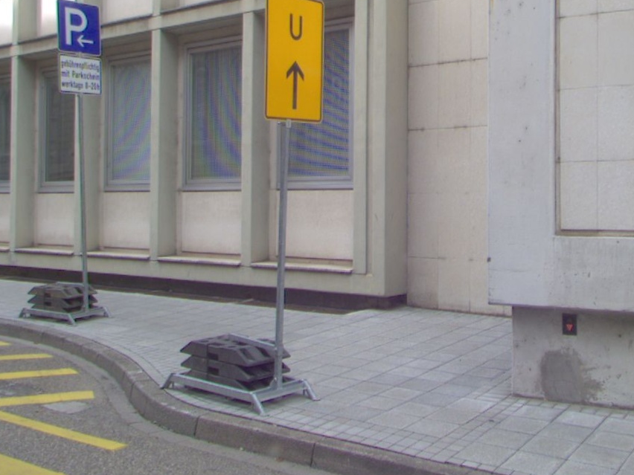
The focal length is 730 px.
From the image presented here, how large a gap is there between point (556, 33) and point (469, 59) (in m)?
3.82

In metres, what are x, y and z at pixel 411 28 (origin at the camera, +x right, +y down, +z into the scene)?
(1.25, -2.63, 9.33)

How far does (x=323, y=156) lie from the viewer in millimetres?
10116

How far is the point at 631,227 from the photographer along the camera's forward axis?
4881mm

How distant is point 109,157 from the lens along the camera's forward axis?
42.4ft

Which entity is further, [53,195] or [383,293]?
[53,195]

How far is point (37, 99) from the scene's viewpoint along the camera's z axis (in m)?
14.2

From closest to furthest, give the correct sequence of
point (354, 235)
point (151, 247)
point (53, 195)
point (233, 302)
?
point (354, 235) < point (233, 302) < point (151, 247) < point (53, 195)

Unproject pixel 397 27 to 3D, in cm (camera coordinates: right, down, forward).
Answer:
(103, -257, 911)

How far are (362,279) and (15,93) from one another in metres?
8.33

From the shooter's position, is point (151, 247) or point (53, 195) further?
point (53, 195)

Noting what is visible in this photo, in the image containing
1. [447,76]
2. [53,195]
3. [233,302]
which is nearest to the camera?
[447,76]

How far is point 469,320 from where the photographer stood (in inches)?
341

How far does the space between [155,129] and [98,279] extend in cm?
288

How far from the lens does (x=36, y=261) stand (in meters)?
13.7

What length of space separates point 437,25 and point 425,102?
37.5 inches

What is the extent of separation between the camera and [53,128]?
47.0ft

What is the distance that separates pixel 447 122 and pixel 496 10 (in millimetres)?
3815

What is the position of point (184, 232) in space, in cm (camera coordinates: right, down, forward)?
(-205, -9, 1179)

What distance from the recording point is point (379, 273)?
9.15 metres

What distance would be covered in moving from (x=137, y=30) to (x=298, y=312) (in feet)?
18.0

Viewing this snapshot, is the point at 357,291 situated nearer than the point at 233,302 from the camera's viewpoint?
Yes

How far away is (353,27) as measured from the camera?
382 inches
